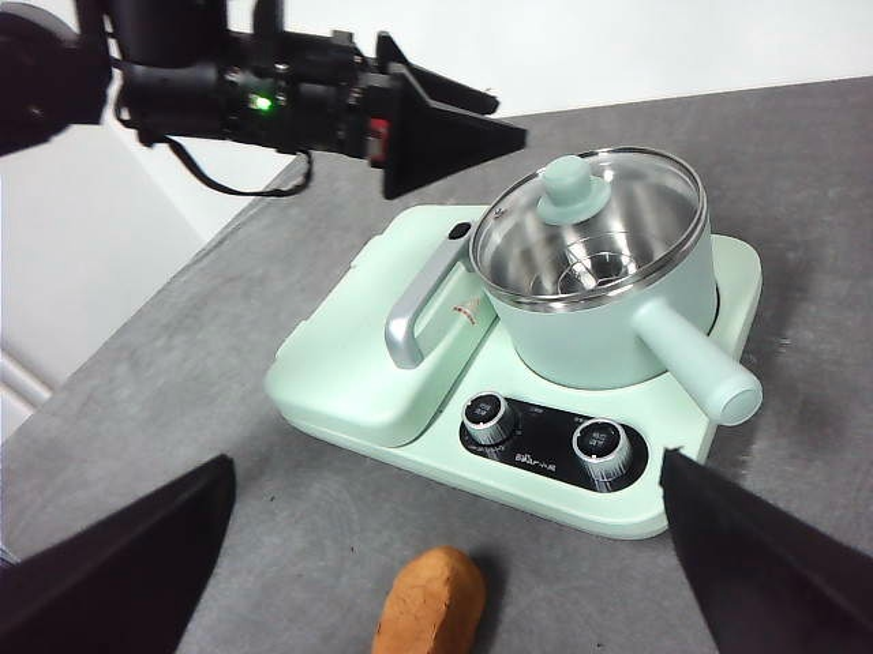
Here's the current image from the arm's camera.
Question: Looking at the image, how far left or right of the fingertips is the potato located at (434, 602)? Give it in millimetres. Use signs: + is right.
Answer: -8

Question: Which direction, left or right, aligns the end effector with the mint-green knob located at (574, 196)?
Answer: right

Question: Depth estimate for the potato located at (434, 602), please. Give it in millimetres.
Answer: 374

Question: How should I move, left or right, to get my gripper in line with the lid located at (595, 225)?
Answer: right

Question: In the end effector frame, what up/down move lines me up with the potato located at (434, 602)? Give it in millimetres. Use signs: + is up.
Answer: -221

Question: How much farther forward along the approach axis is the mint-green knob located at (574, 196) than the fingertips? Give it in millimetres.
Answer: 282

Question: What's the depth to the lid located at (595, 225)? Give it in millimetres.
Answer: 415

